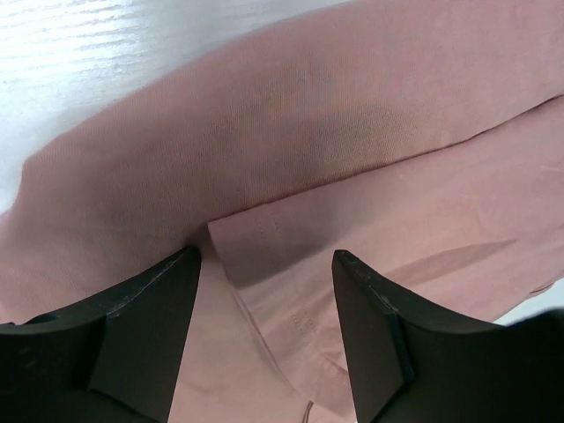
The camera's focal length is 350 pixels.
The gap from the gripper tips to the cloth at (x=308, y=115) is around 6.2 centimetres.
